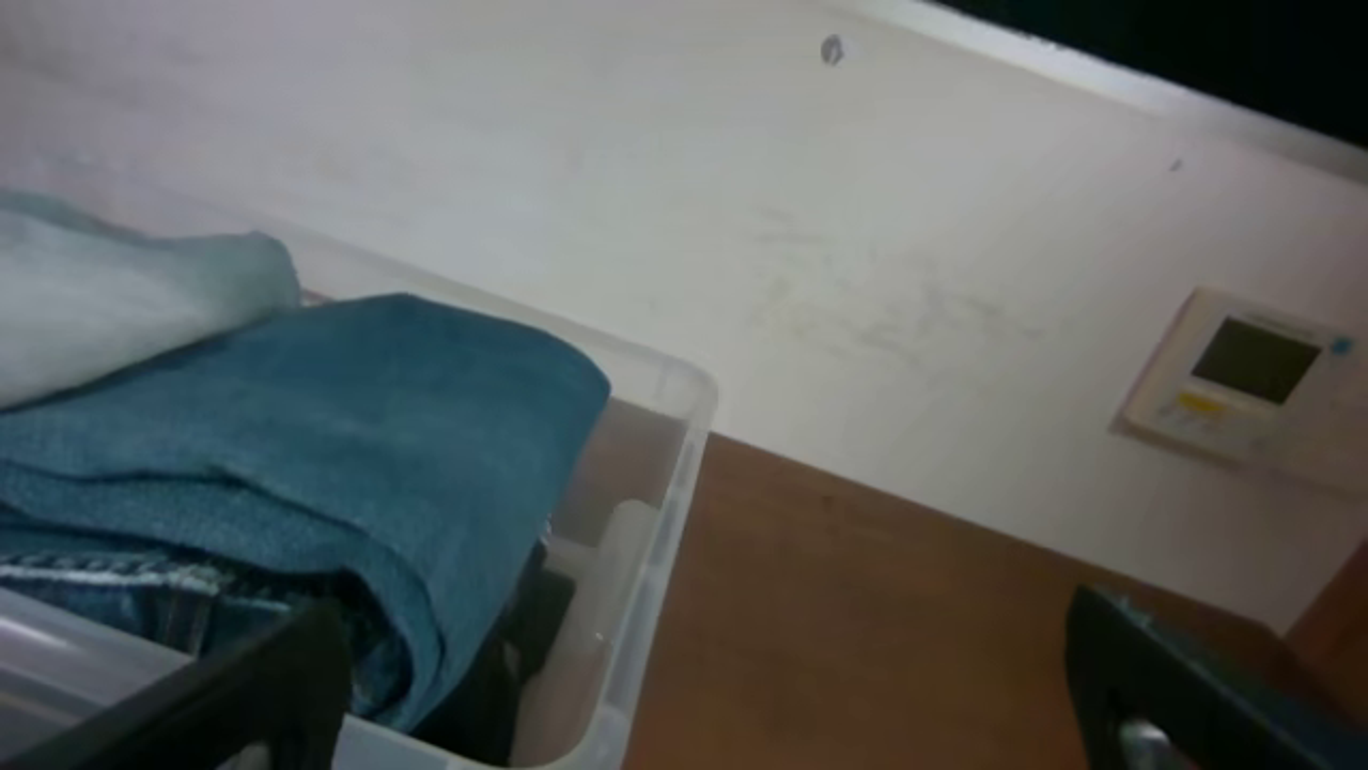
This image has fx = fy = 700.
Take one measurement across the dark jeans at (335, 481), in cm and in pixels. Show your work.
Physical size ~ 17.4 cm
Endpoints: (75, 387), (531, 553)
Size in pixels = sqrt((531 - 75)**2 + (553 - 387)**2) = 485 px
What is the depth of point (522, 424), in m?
0.28
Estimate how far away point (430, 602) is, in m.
0.17
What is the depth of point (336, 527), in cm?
18.0
